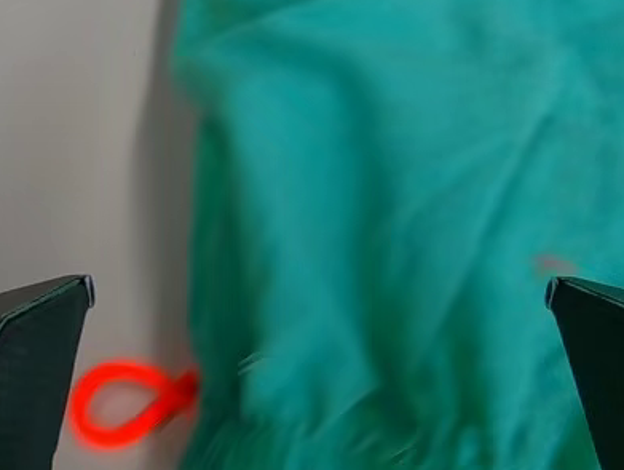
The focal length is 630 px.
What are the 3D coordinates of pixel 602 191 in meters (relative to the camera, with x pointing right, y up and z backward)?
(0.100, 0.015, -0.219)

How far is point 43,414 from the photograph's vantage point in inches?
3.33

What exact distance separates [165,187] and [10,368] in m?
0.12

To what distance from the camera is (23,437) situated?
7.7cm

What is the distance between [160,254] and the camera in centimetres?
17.9

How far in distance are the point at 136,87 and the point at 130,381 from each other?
9.8 centimetres

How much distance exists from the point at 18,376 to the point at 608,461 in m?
0.08

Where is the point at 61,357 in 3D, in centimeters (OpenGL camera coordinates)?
(-3.7, -1.8, -9.2)

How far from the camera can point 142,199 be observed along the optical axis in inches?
7.37

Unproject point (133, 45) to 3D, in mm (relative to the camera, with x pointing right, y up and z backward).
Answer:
(-62, 65, -213)

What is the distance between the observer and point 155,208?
0.611 ft

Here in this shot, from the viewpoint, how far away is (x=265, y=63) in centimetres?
19.4

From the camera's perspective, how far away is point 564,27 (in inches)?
10.30

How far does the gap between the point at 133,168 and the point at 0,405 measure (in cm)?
13.0

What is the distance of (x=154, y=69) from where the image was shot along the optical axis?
209 millimetres

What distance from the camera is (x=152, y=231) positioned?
0.18 m
